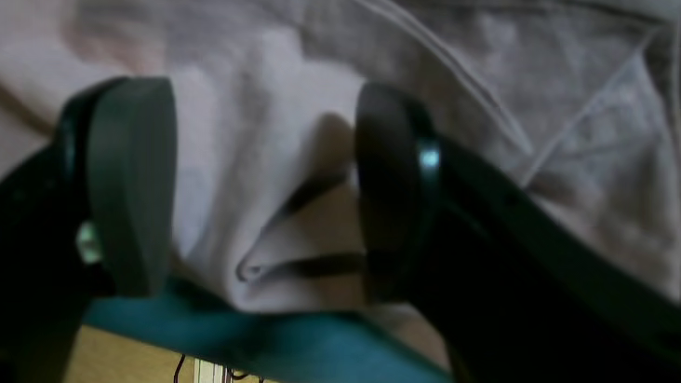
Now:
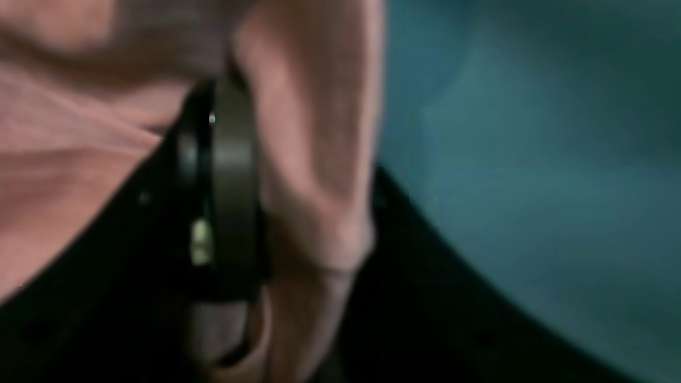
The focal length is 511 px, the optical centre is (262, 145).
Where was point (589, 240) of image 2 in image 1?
out of view
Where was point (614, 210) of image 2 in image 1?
out of view
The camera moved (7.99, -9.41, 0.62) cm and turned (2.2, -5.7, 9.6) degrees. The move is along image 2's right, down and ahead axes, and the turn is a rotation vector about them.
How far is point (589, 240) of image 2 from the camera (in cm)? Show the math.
In image 1: out of view, so can't triangulate
Depth by eye: about 9.5 cm
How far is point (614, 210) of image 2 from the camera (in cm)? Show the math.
In image 1: out of view, so can't triangulate
Depth by eye: about 9.3 cm
